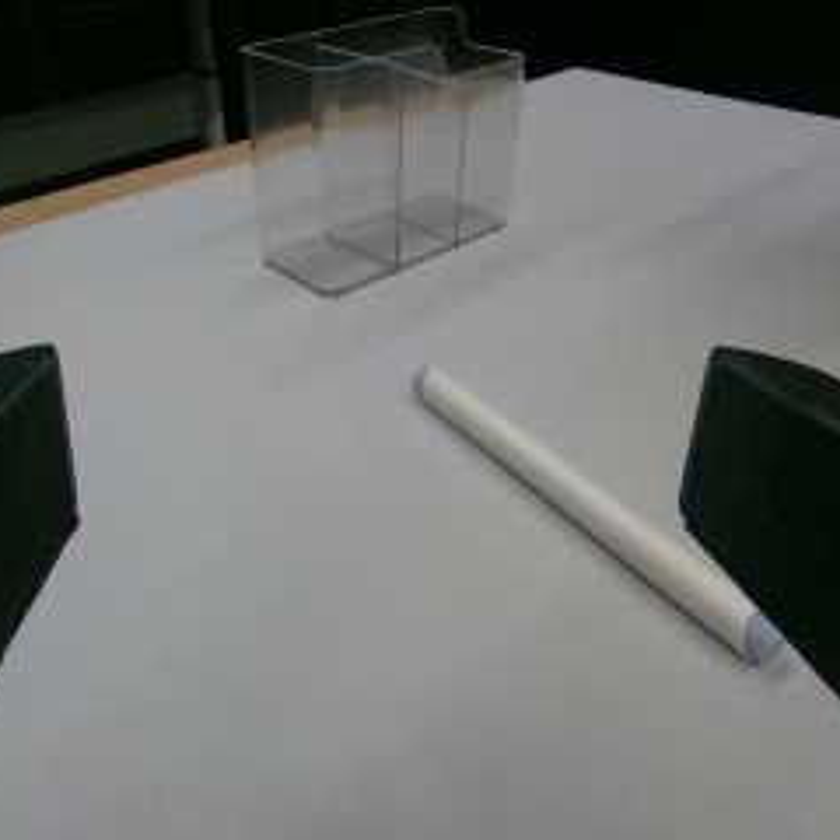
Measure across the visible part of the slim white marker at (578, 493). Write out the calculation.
True size ≈ 14.2 cm
Opposite edges: (425, 372), (776, 650)
Size in pixels = √((776 - 425)² + (650 - 372)²) = 448 px
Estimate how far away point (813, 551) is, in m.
0.080
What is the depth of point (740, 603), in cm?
19.5
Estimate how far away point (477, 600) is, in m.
0.216
